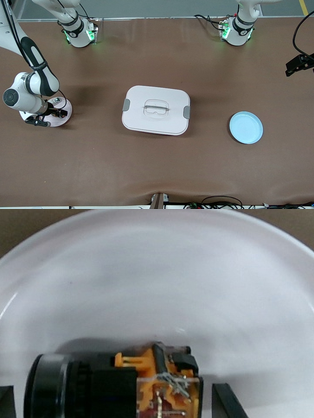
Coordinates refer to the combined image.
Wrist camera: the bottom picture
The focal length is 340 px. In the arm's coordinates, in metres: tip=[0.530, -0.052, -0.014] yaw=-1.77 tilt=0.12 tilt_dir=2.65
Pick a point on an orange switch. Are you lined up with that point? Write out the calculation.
Orange switch: at (116, 406)
Where the gripper would land: (113, 390)
Error right in the picture ≈ 0.004 m
Error up in the picture ≈ 0.016 m, after correcting for the viewing angle (in raw pixels, the point is below the landing spot)
Picture right, in the arm's axes = (cos(yaw), sin(yaw)) = (cos(-1.77), sin(-1.77)) = (-0.198, -0.980)
Picture up, in the arm's axes = (-sin(yaw), cos(yaw)) = (0.980, -0.198)
Move = error right × picture right + error up × picture up = 0.004 × (-0.198, -0.980) + 0.016 × (0.980, -0.198) = (0.015, -0.007) m
Target = tip + move = (0.530, -0.052) + (0.015, -0.007) = (0.545, -0.059) m
Length of the move = √(0.015² + (-0.007)²) = 0.017 m
Lined up (within 0.02 m)? 0.017 < 0.02, so yes
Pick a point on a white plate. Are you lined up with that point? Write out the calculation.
White plate: at (159, 277)
Where the gripper would land: (113, 390)
Error right in the picture ≈ 0.022 m
Error up in the picture ≈ 0.059 m
Picture right, in the arm's axes = (cos(yaw), sin(yaw)) = (cos(-1.77), sin(-1.77)) = (-0.198, -0.980)
Picture up, in the arm's axes = (-sin(yaw), cos(yaw)) = (0.980, -0.198)
Move = error right × picture right + error up × picture up = 0.022 × (-0.198, -0.980) + 0.059 × (0.980, -0.198) = (0.053, -0.033) m
Target = tip + move = (0.530, -0.052) + (0.053, -0.033) = (0.583, -0.085) m
Length of the move = √(0.053² + (-0.033)²) = 0.062 m
Lined up (within 0.02 m)? 0.062 ≥ 0.02, so no
